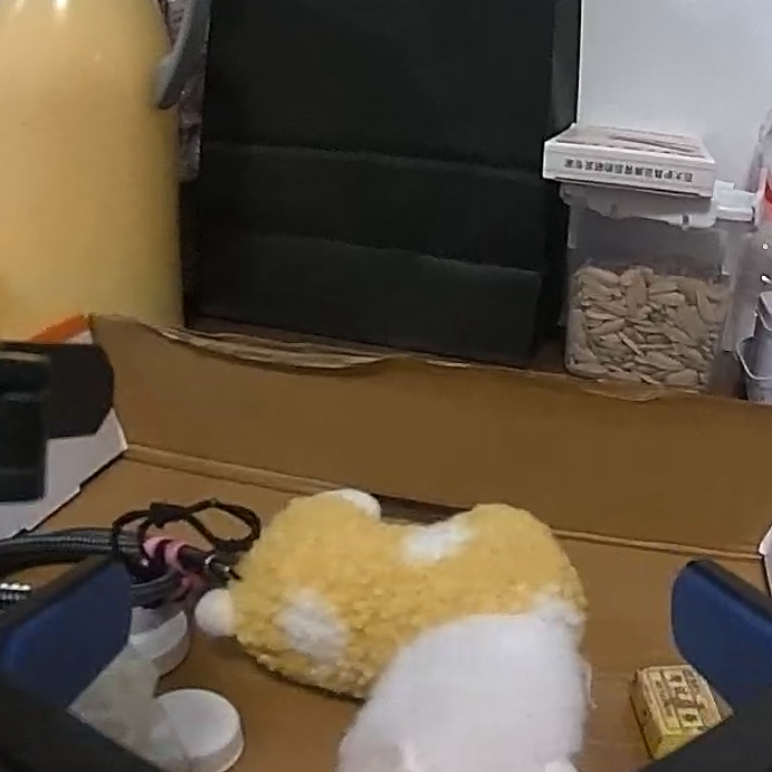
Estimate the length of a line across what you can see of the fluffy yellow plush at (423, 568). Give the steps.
True span ≈ 10.3 cm
Opposite edges: (212, 634), (548, 530)
Span in pixels = √((548 - 212)² + (634 - 530)²) = 352 px
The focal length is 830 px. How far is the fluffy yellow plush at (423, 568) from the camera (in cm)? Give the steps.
Distance = focal length · true span / span in pixels = 830 · 10.3 / 352 = 24.3 cm
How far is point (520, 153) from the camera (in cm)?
49.3
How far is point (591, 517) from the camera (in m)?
0.330
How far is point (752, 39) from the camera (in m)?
0.524
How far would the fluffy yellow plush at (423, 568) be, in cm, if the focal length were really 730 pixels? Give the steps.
Distance = focal length · true span / span in pixels = 730 · 10.3 / 352 = 21.4 cm
